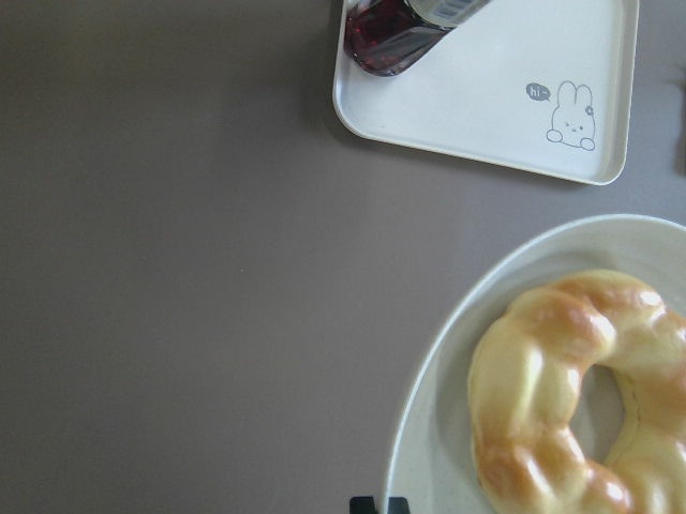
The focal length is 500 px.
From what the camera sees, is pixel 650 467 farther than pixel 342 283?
No

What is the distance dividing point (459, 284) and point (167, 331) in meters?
0.247

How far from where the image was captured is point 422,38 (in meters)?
0.339

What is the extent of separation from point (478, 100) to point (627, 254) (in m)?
0.285

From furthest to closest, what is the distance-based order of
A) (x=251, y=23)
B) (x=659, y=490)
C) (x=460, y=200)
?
(x=460, y=200), (x=251, y=23), (x=659, y=490)

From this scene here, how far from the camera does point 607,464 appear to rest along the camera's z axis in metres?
0.187

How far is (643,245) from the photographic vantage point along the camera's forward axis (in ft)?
0.649

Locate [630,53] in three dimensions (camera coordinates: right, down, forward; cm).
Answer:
(29.3, -21.2, 50.7)

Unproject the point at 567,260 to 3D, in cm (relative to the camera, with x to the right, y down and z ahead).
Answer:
(9.0, 0.0, 20.0)

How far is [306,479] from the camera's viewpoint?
39.9cm

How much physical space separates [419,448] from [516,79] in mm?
395

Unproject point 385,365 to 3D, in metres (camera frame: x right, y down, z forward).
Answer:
(0.035, 0.089, 0.421)

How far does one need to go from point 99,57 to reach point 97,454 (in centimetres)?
27.8

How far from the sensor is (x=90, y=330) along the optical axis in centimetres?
34.6

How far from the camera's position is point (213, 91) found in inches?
14.65

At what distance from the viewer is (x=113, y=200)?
13.78 inches

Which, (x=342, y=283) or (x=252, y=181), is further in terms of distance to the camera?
(x=342, y=283)

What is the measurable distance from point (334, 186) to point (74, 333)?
219 mm

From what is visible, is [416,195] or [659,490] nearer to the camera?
[659,490]

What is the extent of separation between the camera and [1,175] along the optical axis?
1.073 ft

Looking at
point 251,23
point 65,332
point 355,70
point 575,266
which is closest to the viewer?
point 575,266

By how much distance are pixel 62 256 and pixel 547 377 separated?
315mm

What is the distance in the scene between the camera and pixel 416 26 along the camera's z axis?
0.325 m
